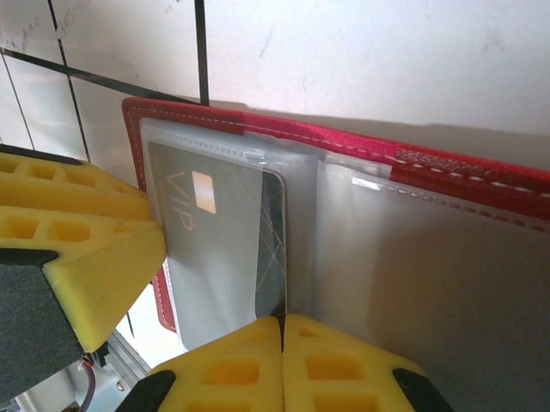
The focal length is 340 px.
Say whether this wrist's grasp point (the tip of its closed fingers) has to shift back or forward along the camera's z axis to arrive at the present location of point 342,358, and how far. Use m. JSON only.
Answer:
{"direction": "back", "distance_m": 0.023}

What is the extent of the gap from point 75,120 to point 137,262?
105mm

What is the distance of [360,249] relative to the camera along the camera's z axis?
73 millimetres

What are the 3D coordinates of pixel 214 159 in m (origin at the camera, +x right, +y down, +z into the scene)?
(-0.015, -0.013, 0.086)

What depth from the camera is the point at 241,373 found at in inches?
2.82

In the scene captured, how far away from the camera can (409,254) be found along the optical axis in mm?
66

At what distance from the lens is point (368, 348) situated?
7.0 centimetres

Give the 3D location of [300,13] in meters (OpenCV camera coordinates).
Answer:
(0.005, -0.039, 0.067)

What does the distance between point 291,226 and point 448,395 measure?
50 millimetres

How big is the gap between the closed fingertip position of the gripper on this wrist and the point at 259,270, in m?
0.020

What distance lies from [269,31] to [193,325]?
0.335ft

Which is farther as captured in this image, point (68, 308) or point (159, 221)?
point (159, 221)

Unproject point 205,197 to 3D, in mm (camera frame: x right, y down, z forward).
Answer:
(-19, -3, 94)

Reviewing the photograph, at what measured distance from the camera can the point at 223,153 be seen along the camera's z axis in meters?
0.083

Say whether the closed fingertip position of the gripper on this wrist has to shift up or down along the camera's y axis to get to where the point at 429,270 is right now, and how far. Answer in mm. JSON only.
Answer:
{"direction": "up", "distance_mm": 23}

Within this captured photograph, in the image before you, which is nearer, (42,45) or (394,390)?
(394,390)

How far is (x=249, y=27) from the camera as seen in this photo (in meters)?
0.077

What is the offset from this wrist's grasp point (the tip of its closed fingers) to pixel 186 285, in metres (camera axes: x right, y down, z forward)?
(-0.033, -0.008, 0.027)

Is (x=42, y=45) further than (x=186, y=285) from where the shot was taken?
Yes

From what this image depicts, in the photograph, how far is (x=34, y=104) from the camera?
0.204 metres

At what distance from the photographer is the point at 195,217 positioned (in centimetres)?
10.0

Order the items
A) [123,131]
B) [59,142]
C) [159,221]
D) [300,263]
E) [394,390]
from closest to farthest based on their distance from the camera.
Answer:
[394,390], [300,263], [159,221], [123,131], [59,142]

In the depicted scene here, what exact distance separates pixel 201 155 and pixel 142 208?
0.047 meters

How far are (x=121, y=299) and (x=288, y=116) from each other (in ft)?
0.242

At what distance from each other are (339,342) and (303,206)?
3.0 cm

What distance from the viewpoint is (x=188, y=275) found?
0.379ft

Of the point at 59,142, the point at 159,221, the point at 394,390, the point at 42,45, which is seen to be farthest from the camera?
the point at 59,142
